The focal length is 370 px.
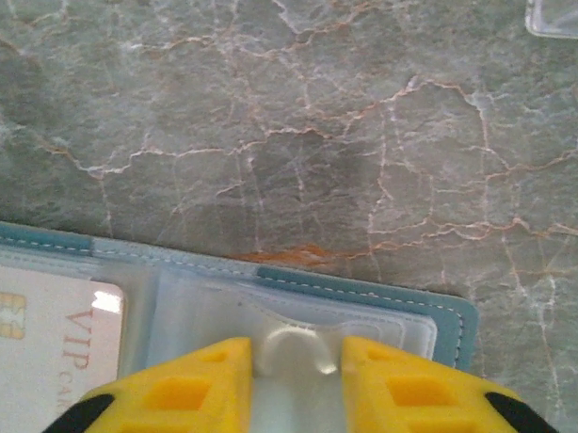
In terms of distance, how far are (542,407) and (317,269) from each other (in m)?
0.073

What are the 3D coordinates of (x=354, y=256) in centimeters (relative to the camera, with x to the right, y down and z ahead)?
(1.7, 1.0, 9.5)

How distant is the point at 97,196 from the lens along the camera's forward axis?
96mm

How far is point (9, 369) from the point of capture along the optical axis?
9.1 centimetres

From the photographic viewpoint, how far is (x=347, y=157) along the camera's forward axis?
0.302ft

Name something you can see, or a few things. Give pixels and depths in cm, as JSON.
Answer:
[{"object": "card holder", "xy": [368, 298], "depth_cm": 9.6}, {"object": "pink card", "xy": [48, 341], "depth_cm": 8.9}]

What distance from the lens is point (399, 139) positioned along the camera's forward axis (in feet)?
0.299

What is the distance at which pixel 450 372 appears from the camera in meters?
0.071

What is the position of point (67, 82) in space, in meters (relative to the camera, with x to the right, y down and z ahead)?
(-0.055, -0.034, 0.092)

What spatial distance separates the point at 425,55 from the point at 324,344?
75mm

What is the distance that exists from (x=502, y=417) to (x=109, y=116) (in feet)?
0.340

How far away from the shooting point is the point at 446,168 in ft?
0.300

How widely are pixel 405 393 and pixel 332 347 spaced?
0.92 inches

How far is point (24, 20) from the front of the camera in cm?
9.1

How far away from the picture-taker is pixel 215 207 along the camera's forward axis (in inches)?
3.74
